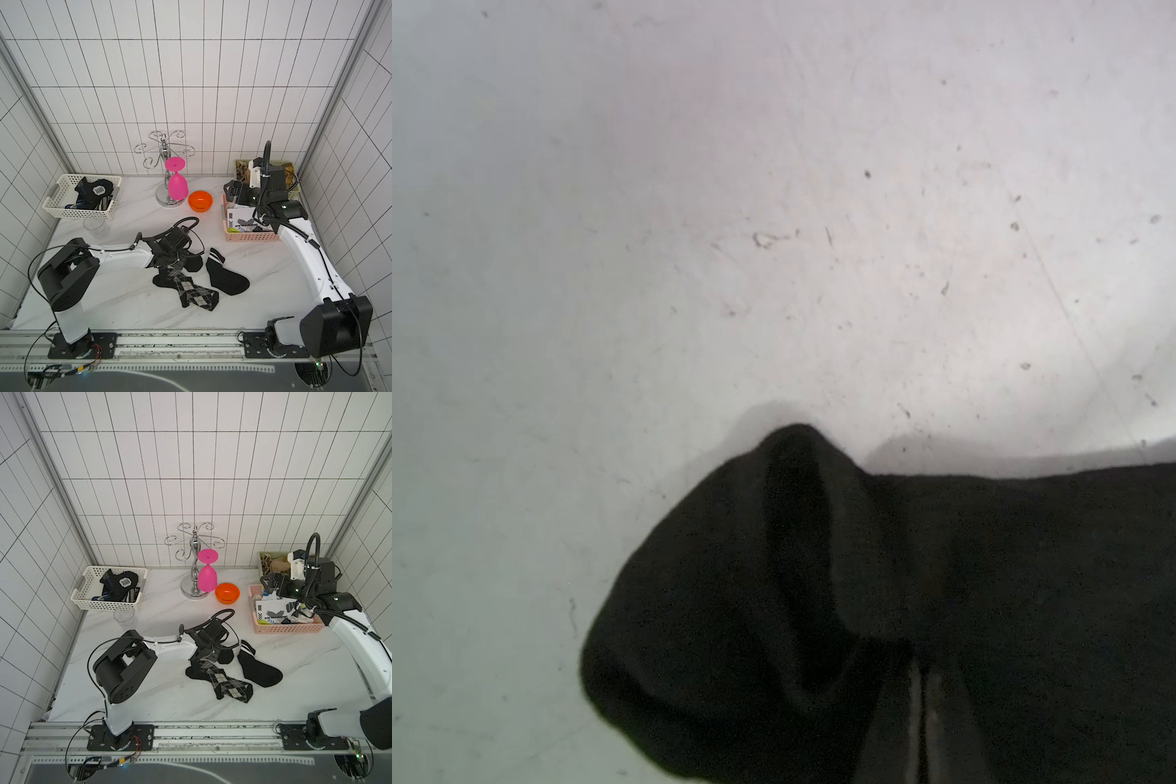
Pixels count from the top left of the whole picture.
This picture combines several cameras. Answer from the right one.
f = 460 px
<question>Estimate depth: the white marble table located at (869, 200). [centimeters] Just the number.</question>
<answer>10</answer>
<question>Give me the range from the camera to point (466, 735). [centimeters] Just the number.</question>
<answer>12</answer>
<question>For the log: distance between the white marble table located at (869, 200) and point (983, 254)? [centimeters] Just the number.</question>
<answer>3</answer>
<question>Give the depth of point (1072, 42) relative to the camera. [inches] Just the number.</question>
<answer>3</answer>
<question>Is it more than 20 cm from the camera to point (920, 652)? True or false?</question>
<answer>false</answer>
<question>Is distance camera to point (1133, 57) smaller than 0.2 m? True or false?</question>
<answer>true</answer>
